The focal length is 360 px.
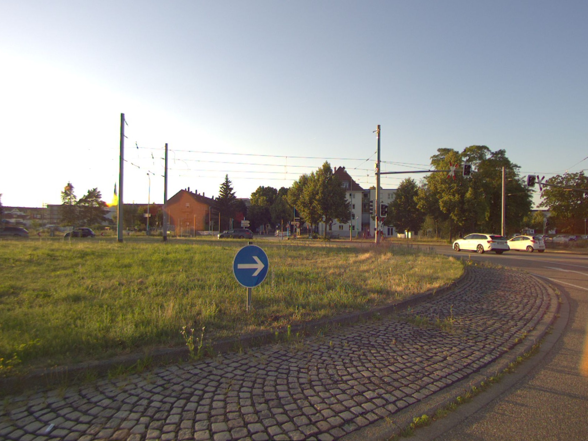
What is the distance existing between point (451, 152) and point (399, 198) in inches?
543

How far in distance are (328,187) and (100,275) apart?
165 ft

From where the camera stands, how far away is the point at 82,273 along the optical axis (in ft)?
25.9

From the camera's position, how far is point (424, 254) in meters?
15.8

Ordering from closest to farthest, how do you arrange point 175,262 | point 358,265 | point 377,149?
point 175,262 < point 358,265 < point 377,149

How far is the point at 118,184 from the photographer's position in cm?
2426

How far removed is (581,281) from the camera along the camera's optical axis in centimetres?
1065

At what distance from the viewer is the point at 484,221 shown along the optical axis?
5944cm

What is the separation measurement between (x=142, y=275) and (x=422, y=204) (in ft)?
148

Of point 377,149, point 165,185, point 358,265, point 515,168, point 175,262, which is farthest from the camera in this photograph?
point 515,168

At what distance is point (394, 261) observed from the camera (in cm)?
1287

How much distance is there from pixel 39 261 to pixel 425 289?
993 centimetres

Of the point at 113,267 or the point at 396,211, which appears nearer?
the point at 113,267

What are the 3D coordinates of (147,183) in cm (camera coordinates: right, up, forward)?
(-2481, 603, 6124)

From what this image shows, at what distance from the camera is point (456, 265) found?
11.7m

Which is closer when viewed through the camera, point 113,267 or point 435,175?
point 113,267

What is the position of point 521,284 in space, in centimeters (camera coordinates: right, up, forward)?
(586, -158, 934)

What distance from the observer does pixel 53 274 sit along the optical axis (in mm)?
7898

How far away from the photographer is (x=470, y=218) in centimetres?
5470

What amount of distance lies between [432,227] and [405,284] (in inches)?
2607

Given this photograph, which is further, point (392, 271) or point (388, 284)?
point (392, 271)

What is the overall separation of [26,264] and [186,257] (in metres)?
4.04

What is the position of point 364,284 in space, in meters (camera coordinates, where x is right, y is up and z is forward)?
(1.46, -1.29, 7.54)
